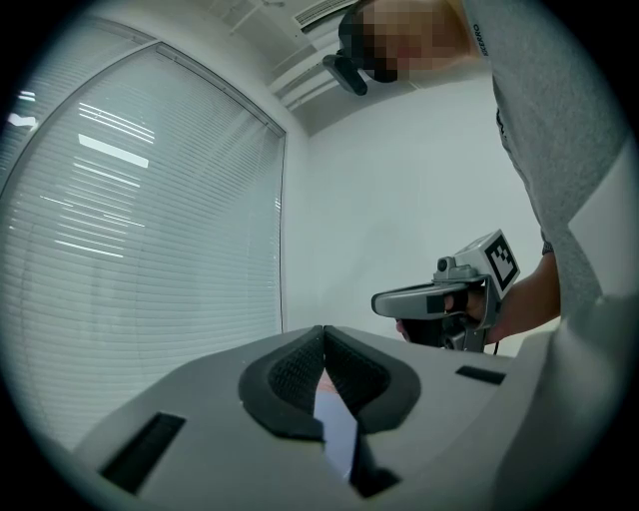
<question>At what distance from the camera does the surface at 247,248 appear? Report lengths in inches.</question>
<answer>Around 22.8 inches.</answer>
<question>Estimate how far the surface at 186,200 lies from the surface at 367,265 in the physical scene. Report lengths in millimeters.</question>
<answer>Around 829 millimeters.</answer>
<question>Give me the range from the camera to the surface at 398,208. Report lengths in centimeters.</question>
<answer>Around 73.3 centimeters.</answer>
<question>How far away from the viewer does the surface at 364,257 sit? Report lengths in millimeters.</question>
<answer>Around 783 millimeters.</answer>
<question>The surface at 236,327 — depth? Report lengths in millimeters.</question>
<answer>Around 470 millimeters.</answer>
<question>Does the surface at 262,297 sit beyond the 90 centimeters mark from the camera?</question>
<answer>No.</answer>
